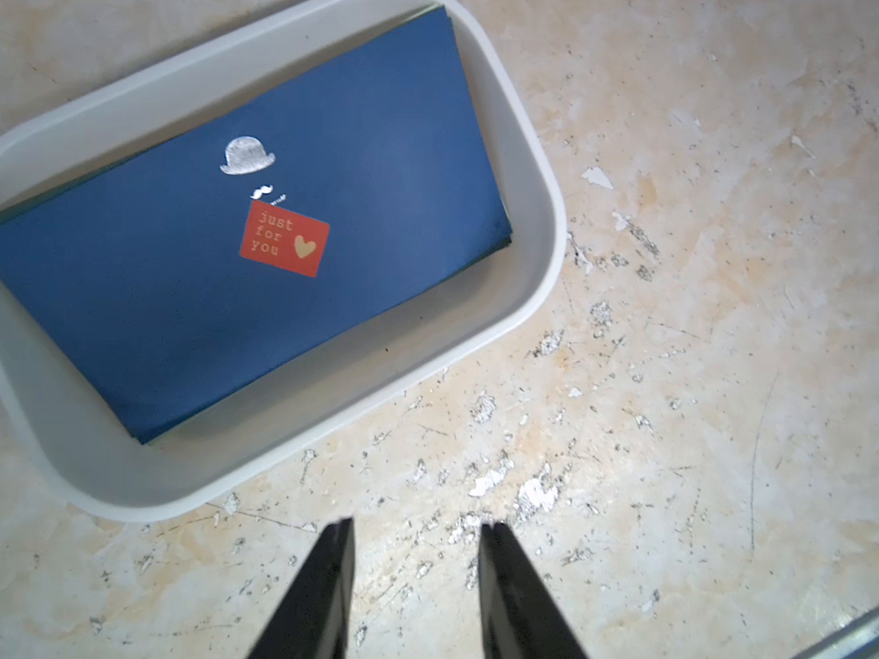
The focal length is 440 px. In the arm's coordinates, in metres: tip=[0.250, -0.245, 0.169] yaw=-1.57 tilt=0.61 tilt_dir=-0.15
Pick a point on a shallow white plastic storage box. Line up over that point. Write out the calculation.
Shallow white plastic storage box: at (45, 392)
Spot straight below the gripper: (394, 426)
Gap right in the picture ≈ -0.147 m
Gap up in the picture ≈ 0.023 m
Picture right, in the arm's axes = (cos(yaw), sin(yaw)) = (cos(-1.57), sin(-1.57)) = (0.001, -1.000)
Picture up, in the arm's axes = (-sin(yaw), cos(yaw)) = (1.000, 0.001)
Move = gap right × picture right + gap up × picture up = -0.147 × (0.001, -1.000) + 0.023 × (1.000, 0.001) = (0.023, 0.147) m
Goal = tip + move = (0.250, -0.245) + (0.023, 0.147) = (0.273, -0.098) m
Length of the move = √(0.023² + 0.147²) = 0.149 m
Lined up before moving (within 0.02 m)? 0.149 ≥ 0.02, so no
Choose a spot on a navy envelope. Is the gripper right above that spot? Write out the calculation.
Navy envelope: at (173, 318)
Spot straight below the gripper: (394, 426)
Gap right in the picture ≈ -0.103 m
Gap up in the picture ≈ 0.053 m
Picture right, in the arm's axes = (cos(yaw), sin(yaw)) = (cos(-1.57), sin(-1.57)) = (0.001, -1.000)
Picture up, in the arm's axes = (-sin(yaw), cos(yaw)) = (1.000, 0.001)
Move = gap right × picture right + gap up × picture up = -0.103 × (0.001, -1.000) + 0.053 × (1.000, 0.001) = (0.053, 0.103) m
Goal = tip + move = (0.250, -0.245) + (0.053, 0.103) = (0.303, -0.142) m
Length of the move = √(0.053² + 0.103²) = 0.116 m
Lined up (within 0.02 m)? 0.116 ≥ 0.02, so no
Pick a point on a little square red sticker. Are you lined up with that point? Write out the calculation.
Little square red sticker: at (287, 239)
Spot straight below the gripper: (394, 426)
Gap right in the picture ≈ -0.053 m
Gap up in the picture ≈ 0.088 m
Picture right, in the arm's axes = (cos(yaw), sin(yaw)) = (cos(-1.57), sin(-1.57)) = (0.001, -1.000)
Picture up, in the arm's axes = (-sin(yaw), cos(yaw)) = (1.000, 0.001)
Move = gap right × picture right + gap up × picture up = -0.053 × (0.001, -1.000) + 0.088 × (1.000, 0.001) = (0.088, 0.053) m
Goal = tip + move = (0.250, -0.245) + (0.088, 0.053) = (0.338, -0.192) m
Length of the move = √(0.088² + 0.053²) = 0.103 m
Lined up (within 0.02 m)? 0.103 ≥ 0.02, so no
